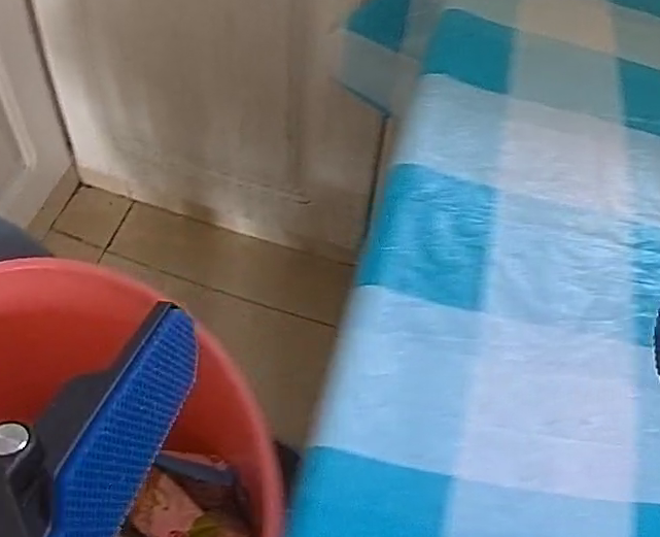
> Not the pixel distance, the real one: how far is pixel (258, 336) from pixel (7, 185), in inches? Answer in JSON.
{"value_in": 14.7}
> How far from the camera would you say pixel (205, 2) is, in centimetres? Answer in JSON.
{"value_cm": 54.0}
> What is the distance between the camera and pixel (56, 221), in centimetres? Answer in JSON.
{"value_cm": 89.1}
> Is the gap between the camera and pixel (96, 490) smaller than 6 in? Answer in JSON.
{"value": true}
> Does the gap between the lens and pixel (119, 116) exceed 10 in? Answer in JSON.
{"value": true}
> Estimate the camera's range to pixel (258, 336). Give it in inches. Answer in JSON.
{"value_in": 32.7}
